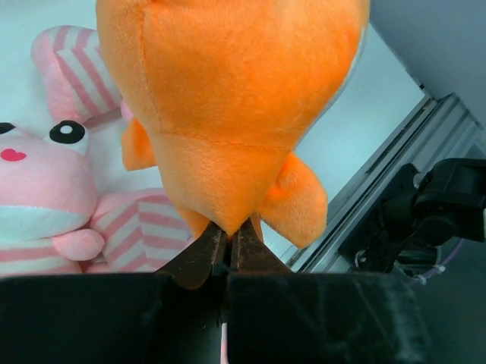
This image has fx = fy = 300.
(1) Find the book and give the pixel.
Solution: not in this picture
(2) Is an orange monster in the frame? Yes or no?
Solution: yes
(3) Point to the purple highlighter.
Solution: not found
